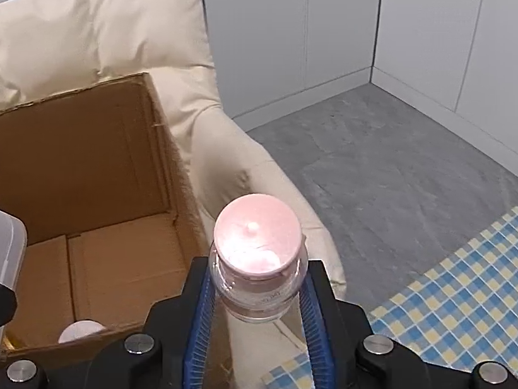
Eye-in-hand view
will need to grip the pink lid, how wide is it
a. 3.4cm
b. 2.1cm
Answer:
b.
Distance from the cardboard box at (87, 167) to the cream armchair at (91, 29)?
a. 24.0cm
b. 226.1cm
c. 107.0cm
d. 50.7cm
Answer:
a.
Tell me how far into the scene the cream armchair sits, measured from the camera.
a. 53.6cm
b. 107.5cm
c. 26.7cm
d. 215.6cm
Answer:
a.
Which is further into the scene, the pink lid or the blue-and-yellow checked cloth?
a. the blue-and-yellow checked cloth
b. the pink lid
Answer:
a.
